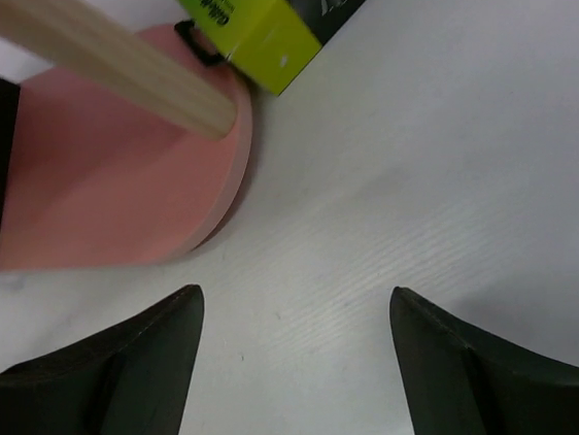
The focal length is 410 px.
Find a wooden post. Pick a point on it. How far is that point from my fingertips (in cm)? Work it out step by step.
Where the fingertips would meet: pixel (288, 290), depth ≈ 14.9 cm
Wooden post: pixel (57, 26), depth ≈ 15.7 cm
Forward = object depth - fingertip depth = 15.7 - 14.9 = 0.8 cm
Right of the fingertips ≈ -9.1 cm
Down from the fingertips ≈ -10.2 cm
Distance = √(forward² + right² + down²) = √(0.8² + (-9.1)² + (-10.2)²) = 13.7 cm
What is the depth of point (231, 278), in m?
0.28
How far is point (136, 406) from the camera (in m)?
0.09
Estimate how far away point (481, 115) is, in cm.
21.3
